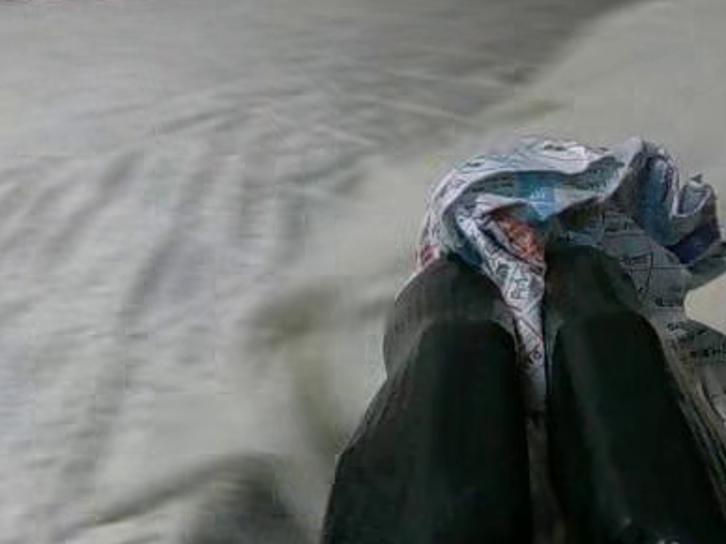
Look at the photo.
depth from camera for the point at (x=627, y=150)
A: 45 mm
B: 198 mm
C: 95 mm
C

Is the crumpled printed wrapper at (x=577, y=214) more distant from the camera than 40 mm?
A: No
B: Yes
B

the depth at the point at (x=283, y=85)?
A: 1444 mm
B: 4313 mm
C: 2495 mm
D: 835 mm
D

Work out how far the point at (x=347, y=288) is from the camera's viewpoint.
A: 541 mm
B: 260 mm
B

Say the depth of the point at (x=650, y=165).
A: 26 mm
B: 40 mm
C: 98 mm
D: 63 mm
C

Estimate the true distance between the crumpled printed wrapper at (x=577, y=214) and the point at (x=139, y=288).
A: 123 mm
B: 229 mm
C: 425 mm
C

